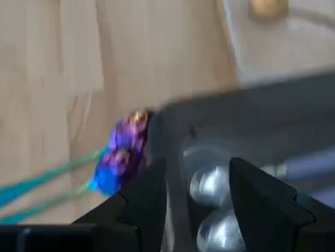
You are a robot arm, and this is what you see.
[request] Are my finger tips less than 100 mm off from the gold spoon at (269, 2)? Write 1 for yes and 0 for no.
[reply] 0
